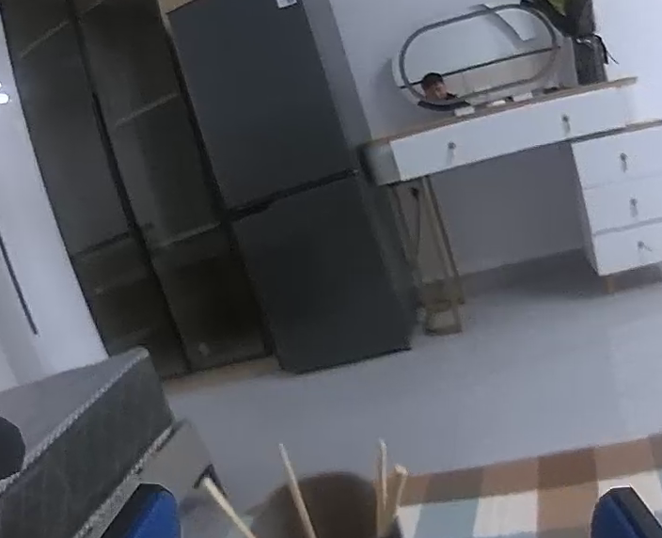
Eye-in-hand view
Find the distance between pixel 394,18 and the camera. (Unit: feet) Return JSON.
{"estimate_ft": 7.3}
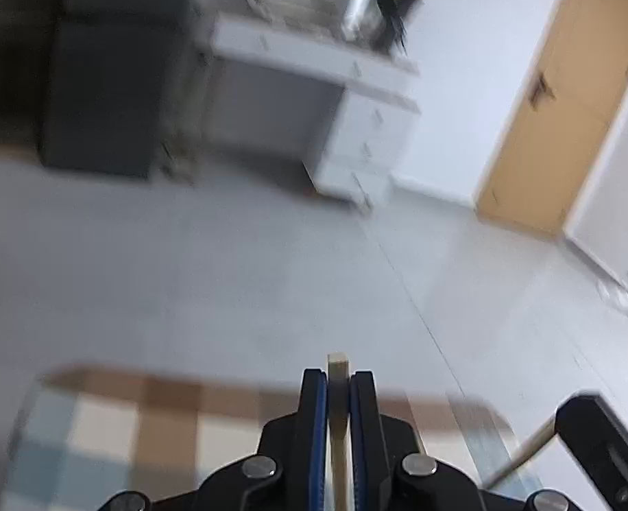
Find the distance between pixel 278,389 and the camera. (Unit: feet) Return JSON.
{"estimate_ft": 1.5}
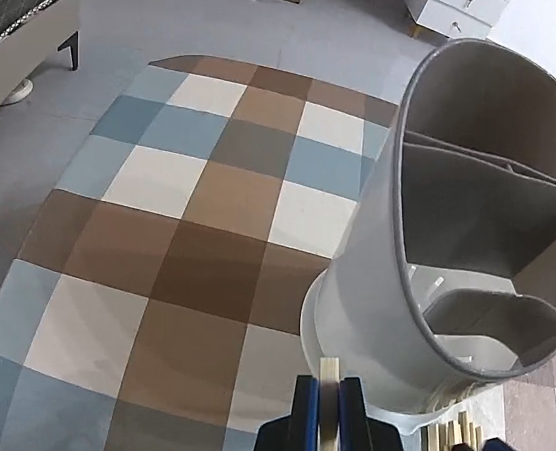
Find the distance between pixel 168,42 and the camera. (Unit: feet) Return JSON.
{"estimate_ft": 3.7}
